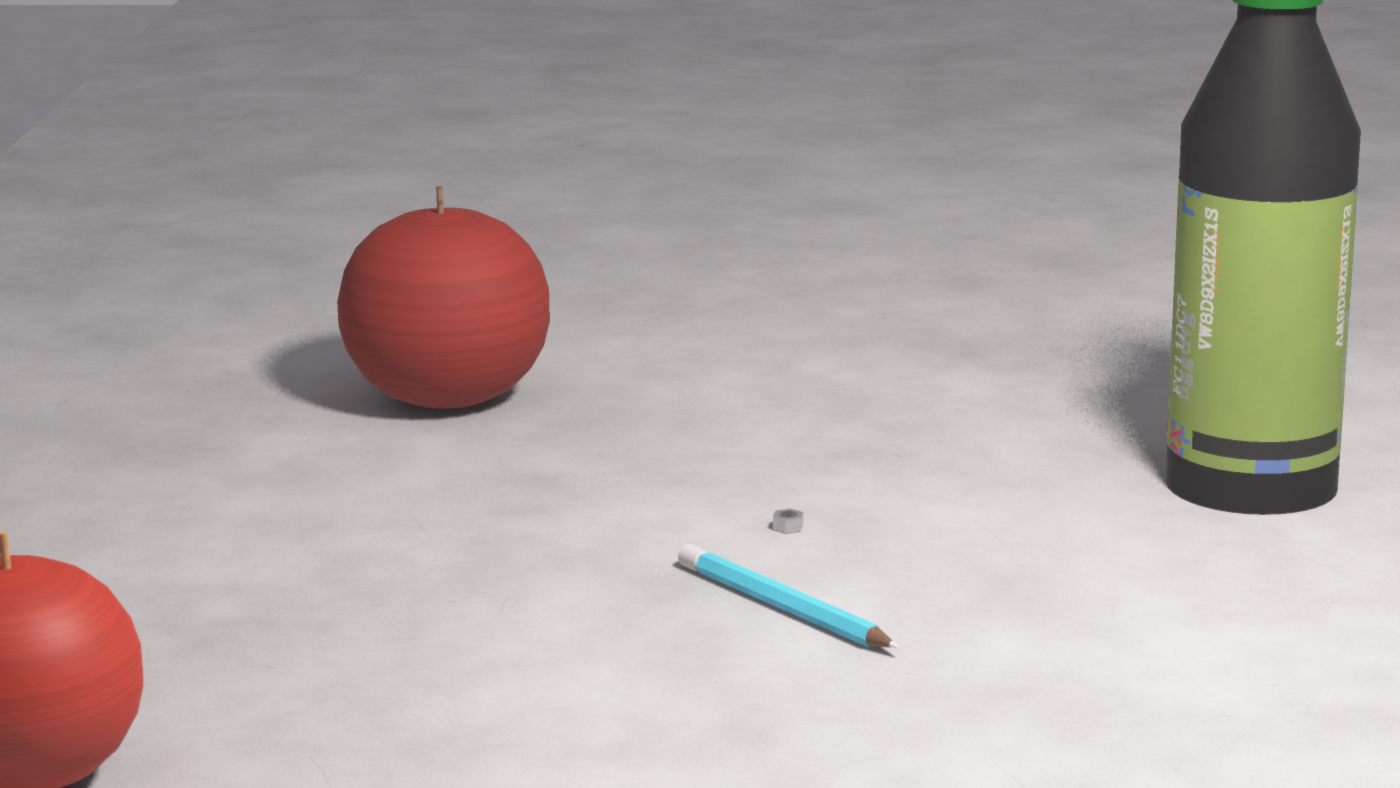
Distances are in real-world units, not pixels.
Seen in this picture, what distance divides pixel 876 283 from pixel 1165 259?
5.33 inches

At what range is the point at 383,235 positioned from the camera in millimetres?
1080

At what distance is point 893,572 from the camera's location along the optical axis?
0.941m

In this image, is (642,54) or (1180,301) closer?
(1180,301)

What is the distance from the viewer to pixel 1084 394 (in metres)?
1.111

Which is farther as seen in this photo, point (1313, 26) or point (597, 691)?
point (1313, 26)

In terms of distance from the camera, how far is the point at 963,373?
1.137 metres

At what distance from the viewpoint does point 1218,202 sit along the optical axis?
96.0 cm

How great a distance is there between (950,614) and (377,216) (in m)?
0.542

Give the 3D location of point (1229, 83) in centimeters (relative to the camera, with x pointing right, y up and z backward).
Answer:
(17.5, 10.3, -95.6)

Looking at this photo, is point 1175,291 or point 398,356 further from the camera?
point 398,356

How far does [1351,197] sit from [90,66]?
425.4 centimetres

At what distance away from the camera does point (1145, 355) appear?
1157 millimetres

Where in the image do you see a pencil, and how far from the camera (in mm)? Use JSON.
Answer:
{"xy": [784, 597], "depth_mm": 908}

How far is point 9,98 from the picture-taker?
4760 mm

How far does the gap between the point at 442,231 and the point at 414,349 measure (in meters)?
0.046

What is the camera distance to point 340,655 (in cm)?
88.2

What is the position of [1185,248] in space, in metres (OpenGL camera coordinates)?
(0.165, 0.049, -0.979)
